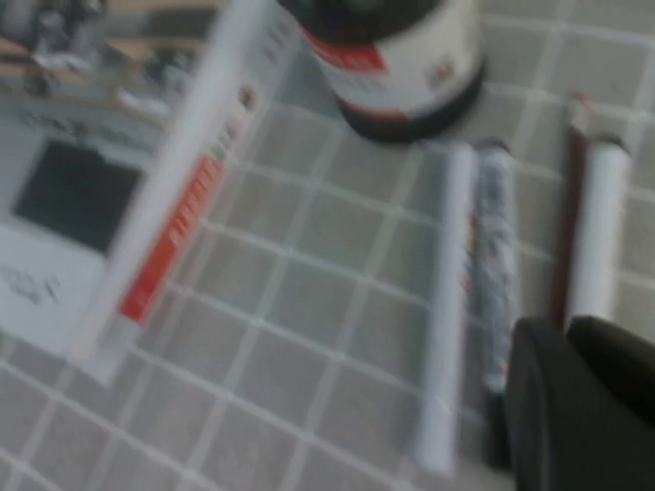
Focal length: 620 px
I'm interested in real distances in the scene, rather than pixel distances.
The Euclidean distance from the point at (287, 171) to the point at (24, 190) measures 15.2 cm.
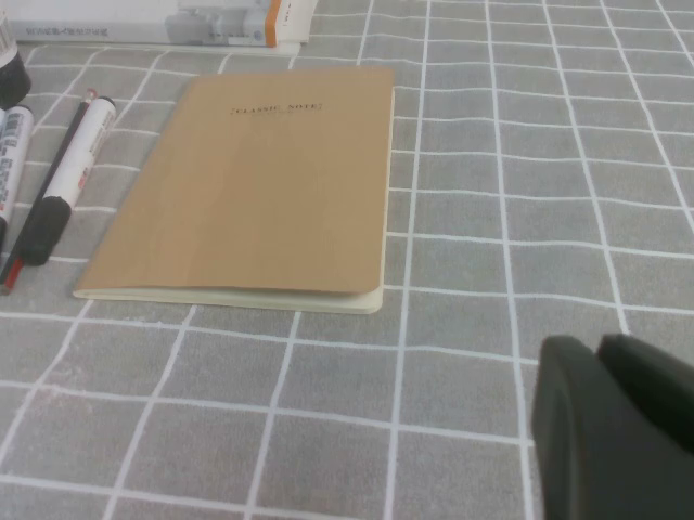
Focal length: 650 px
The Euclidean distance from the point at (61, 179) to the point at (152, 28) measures 18.4 cm.
